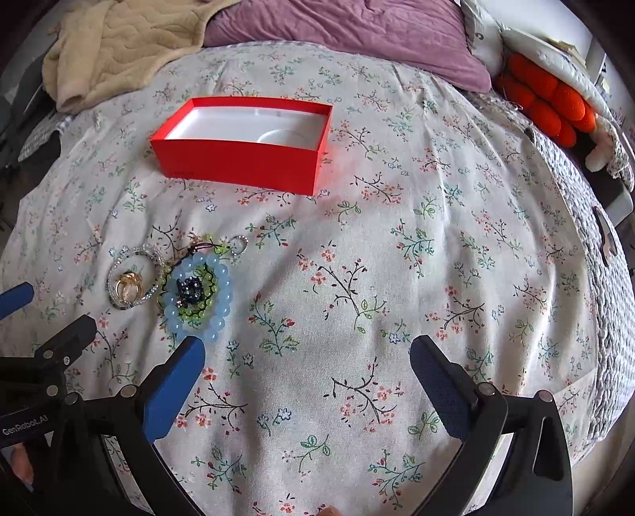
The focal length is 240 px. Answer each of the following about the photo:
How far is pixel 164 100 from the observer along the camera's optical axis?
1.046 ft

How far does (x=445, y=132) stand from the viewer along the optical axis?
0.986 feet

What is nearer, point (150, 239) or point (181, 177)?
point (150, 239)

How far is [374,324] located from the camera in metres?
0.180

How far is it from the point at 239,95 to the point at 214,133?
149mm

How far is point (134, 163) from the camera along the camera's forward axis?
0.234 metres

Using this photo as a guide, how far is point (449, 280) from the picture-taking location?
20.0 centimetres

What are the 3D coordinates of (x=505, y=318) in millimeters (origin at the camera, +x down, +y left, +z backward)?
(49, -187, -175)

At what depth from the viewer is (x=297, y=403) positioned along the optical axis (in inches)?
5.73

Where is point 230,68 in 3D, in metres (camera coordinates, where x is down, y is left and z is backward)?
(-0.361, 0.145, -0.311)

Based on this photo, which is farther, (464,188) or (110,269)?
(464,188)

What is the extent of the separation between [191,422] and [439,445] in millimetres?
186

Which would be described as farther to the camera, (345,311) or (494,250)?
(494,250)

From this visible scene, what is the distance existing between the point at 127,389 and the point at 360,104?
1.361ft

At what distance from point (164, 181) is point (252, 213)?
13.0 centimetres

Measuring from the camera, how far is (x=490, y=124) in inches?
11.99

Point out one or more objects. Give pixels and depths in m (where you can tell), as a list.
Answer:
- purple pillow (349, 31)
- beige blanket (118, 43)
- sheet (397, 258): 0.205 m

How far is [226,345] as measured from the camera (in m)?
0.170
